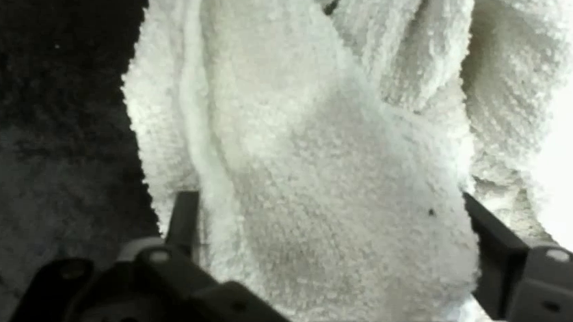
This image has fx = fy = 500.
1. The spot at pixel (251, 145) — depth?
152 mm
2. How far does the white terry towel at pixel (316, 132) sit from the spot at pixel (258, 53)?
29 mm
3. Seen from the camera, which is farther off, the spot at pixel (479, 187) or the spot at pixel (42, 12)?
The spot at pixel (479, 187)
